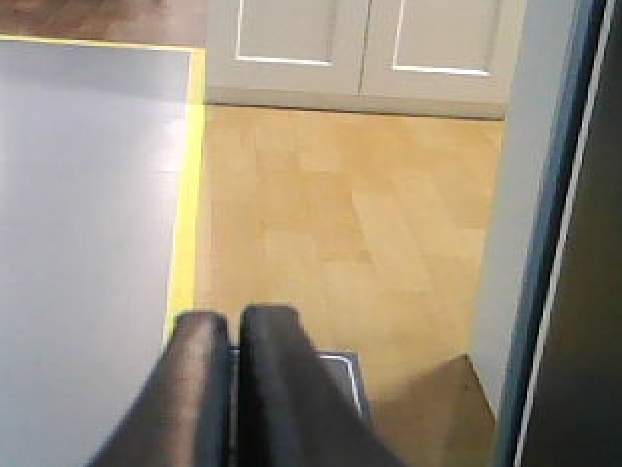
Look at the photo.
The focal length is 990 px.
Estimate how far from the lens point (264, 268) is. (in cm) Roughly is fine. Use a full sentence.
From the viewpoint of this photo, point (264, 268) is 217 centimeters away.
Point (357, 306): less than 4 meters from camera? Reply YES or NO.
YES
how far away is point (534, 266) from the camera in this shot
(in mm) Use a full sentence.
Point (534, 266) lies at roughly 931 millimeters from the camera.
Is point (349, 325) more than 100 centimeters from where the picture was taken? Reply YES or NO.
YES
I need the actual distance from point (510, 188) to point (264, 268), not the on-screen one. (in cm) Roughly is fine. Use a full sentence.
The distance of point (510, 188) from point (264, 268) is about 65 centimeters.
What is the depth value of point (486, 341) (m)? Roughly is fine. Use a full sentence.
Looking through the camera, point (486, 341) is about 1.87 meters away.
